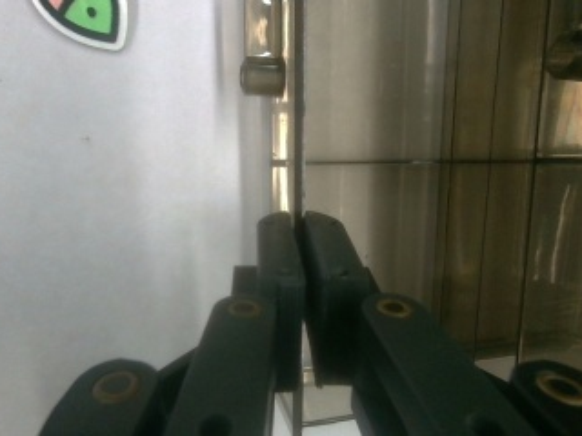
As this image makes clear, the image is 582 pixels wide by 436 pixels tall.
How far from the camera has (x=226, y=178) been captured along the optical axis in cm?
12.7

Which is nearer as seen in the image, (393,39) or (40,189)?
(40,189)

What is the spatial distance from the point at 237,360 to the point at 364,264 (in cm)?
9.7

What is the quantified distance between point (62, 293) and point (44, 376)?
0.029 m

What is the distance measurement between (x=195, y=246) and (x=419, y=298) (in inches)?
3.30

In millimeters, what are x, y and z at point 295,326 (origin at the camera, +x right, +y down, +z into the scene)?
(1, 20, 74)

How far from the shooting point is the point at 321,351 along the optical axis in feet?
0.251

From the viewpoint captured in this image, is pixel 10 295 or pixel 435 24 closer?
pixel 10 295

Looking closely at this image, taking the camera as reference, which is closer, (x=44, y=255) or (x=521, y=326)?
(x=44, y=255)

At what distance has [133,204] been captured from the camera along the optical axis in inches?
4.69

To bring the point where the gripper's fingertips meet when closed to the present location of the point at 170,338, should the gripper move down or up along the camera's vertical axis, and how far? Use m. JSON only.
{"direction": "down", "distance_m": 0.034}

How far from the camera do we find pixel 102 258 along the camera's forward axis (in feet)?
0.390

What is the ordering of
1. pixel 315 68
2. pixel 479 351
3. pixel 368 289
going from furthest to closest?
pixel 479 351 > pixel 315 68 > pixel 368 289

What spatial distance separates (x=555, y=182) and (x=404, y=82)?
7.0cm

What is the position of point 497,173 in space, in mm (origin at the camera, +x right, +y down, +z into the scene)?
(73, -16, 146)

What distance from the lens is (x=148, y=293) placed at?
0.125m

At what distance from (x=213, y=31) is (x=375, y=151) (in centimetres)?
6.6

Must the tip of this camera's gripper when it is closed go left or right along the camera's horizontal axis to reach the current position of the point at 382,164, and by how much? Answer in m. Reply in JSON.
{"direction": "right", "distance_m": 0.032}

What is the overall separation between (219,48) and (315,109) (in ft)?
0.119

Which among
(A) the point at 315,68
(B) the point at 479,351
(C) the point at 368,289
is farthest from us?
(B) the point at 479,351

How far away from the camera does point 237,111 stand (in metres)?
0.124

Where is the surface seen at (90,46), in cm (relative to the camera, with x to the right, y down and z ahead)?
(-5.8, -5.0, 10.9)

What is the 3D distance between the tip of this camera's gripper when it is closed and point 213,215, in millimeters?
30

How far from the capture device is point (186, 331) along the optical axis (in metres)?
0.131

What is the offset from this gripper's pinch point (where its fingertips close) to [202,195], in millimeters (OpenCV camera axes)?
(-28, -14, 12)

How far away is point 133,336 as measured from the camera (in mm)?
126

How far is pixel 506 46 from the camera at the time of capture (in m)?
0.135
